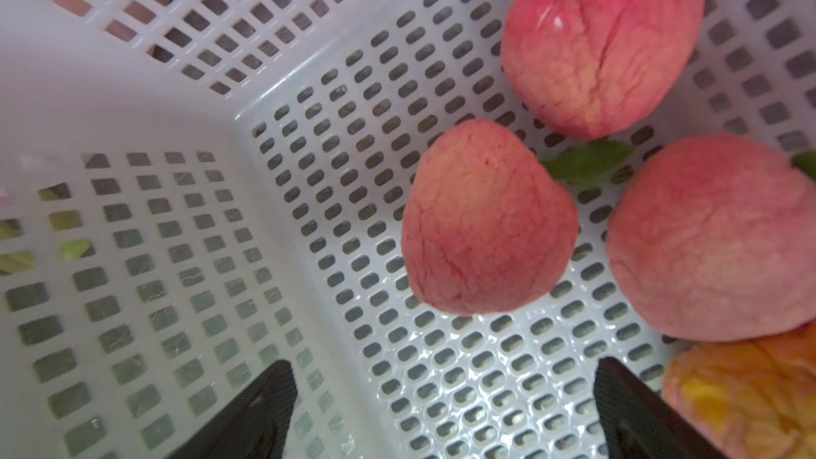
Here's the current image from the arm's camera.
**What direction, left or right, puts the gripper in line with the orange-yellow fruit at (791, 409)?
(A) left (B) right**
(B) right

